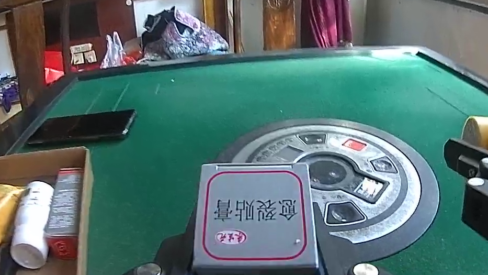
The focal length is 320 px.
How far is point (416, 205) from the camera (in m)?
0.261
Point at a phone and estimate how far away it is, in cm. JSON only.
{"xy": [104, 124], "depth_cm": 40.1}
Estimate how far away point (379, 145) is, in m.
0.351
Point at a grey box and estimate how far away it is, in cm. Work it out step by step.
Position in the image: (255, 245)
Endpoints: (195, 229), (314, 230)
Span in pixels = sqrt((314 - 195)^2 + (230 - 229)^2) = 119 px
True span ≈ 3.4 cm
Depth = focal length * true span / span in pixels = 320 * 3.4 / 119 = 9.1 cm
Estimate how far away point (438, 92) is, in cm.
49.5
